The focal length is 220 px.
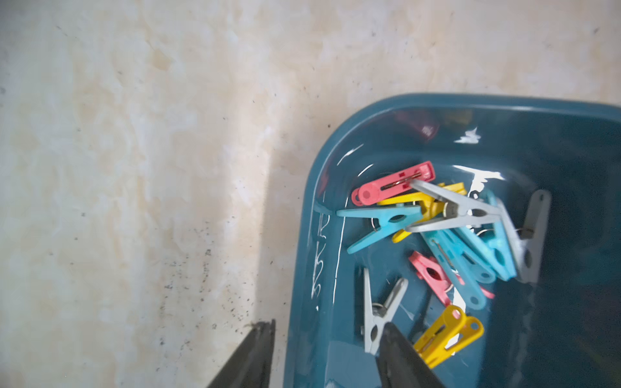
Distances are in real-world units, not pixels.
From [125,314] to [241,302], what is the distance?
0.353 ft

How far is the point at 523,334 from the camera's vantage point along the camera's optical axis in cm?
14.6

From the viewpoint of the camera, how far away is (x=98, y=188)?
18.5cm

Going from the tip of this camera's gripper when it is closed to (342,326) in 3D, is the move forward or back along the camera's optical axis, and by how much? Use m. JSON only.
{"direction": "forward", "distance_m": 0.067}

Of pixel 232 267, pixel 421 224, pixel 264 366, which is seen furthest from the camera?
pixel 232 267

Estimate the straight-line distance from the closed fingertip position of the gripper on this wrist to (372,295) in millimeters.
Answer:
76

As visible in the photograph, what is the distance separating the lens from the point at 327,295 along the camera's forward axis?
16.2cm

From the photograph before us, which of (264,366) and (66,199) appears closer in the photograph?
(264,366)

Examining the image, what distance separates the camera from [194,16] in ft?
0.547

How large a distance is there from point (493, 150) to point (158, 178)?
0.237 meters

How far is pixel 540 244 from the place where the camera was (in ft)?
0.439

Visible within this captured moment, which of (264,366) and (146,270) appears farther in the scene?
(146,270)

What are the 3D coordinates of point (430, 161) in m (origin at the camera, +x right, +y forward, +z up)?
(0.073, 0.142, 0.026)

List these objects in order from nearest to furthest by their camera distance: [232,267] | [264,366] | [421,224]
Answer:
[264,366] → [421,224] → [232,267]

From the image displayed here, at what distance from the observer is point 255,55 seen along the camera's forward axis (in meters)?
0.162

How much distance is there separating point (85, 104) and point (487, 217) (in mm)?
314

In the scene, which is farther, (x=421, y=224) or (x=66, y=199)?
(x=66, y=199)

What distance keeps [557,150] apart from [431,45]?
9.6 centimetres

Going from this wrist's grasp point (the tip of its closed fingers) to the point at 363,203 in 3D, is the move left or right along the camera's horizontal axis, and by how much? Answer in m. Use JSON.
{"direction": "right", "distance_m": 0.031}

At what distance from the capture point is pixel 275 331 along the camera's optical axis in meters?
0.171

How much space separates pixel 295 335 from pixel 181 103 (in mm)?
178

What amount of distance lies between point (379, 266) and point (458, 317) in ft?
0.183

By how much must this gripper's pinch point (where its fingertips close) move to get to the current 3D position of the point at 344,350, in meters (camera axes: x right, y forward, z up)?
(0.020, 0.068, -0.052)

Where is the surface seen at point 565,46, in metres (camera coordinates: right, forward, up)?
(0.158, 0.139, 0.095)

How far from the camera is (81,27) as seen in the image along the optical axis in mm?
179

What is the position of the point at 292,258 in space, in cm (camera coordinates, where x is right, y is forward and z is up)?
(-1.9, 16.7, -3.9)

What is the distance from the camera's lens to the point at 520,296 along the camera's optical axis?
0.478 ft
